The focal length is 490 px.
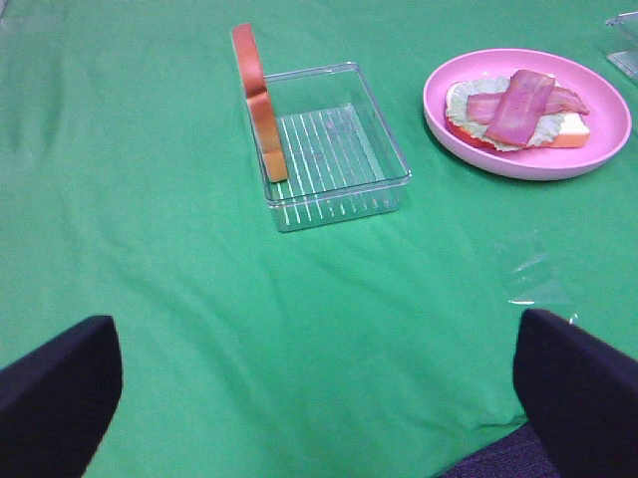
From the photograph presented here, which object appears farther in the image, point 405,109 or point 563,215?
point 405,109

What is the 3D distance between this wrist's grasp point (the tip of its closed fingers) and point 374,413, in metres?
0.26

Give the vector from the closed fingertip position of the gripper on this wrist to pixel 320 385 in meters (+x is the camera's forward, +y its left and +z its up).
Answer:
(0.245, -0.003, -0.093)

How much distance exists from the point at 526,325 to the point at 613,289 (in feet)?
1.17

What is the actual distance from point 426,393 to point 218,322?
0.17 m

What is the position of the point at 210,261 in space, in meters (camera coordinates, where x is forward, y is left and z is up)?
(0.442, 0.095, -0.040)

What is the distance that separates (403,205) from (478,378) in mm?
176

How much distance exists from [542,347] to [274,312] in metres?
0.32

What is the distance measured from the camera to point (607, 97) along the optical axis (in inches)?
21.29

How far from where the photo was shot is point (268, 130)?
0.45 m

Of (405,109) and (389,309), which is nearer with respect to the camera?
(389,309)

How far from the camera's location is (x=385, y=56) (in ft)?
2.13

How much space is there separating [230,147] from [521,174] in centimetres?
30.1

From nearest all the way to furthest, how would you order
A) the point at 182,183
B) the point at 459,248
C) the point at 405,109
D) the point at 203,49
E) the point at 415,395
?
1. the point at 415,395
2. the point at 459,248
3. the point at 182,183
4. the point at 405,109
5. the point at 203,49

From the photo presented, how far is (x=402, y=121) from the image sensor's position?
0.56 metres

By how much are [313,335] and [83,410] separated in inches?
11.67

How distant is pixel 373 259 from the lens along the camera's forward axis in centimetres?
43.8

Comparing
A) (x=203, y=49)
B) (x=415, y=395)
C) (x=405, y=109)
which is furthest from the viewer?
(x=203, y=49)

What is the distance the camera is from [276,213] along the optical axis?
1.475ft

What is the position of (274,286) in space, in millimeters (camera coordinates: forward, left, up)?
(422, 37, -59)

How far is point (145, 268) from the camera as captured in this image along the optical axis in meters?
0.44

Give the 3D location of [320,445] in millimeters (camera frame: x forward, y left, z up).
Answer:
(339, -2, -156)

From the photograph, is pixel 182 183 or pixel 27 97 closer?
pixel 182 183

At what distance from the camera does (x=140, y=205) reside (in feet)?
1.61

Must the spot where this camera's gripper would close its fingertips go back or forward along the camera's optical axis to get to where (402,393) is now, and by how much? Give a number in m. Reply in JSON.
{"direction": "forward", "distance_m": 0.239}

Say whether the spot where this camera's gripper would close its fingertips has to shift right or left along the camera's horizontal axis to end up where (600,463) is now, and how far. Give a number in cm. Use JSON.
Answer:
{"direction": "right", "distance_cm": 5.1}

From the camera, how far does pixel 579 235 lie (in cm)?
44.8
